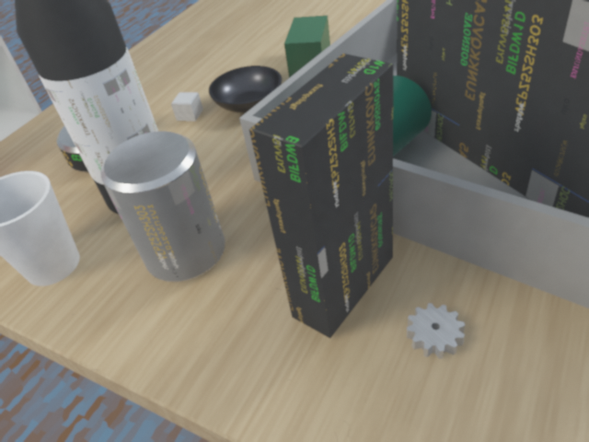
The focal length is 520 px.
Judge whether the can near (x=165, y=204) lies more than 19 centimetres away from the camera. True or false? true
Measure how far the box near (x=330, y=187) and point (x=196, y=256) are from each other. 16.9 centimetres
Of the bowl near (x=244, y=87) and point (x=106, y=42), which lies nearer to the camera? point (x=106, y=42)
